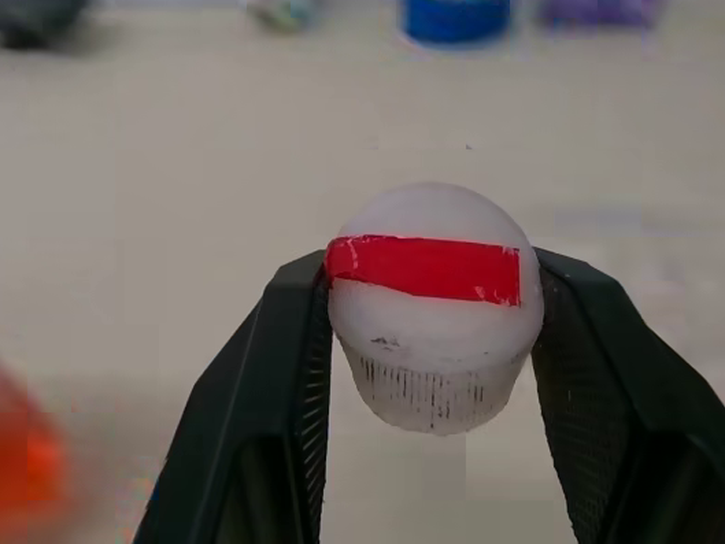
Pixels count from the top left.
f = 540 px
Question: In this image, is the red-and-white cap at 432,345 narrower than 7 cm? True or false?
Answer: true

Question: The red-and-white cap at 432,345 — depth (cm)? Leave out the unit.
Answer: 7.4

